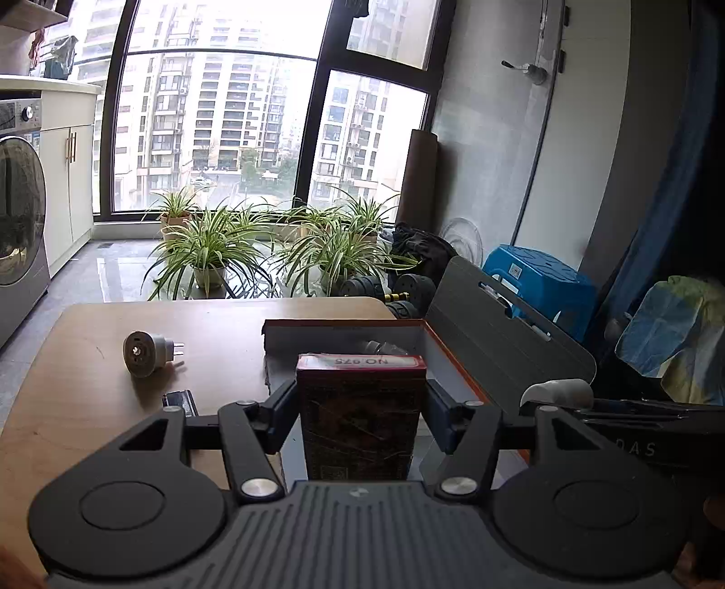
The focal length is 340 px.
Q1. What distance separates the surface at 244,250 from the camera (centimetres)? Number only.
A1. 123.9

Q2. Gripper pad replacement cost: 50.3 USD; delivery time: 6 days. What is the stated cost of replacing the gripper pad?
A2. The stated replacement cost is 50.3 USD.

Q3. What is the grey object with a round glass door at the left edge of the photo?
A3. It is a front-loading washing machine.

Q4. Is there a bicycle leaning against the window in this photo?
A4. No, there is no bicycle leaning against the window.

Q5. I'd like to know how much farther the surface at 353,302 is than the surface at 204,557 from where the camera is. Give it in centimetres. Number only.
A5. 56.0

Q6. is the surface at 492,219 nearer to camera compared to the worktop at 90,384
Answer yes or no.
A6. No.

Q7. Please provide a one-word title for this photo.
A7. Gripping

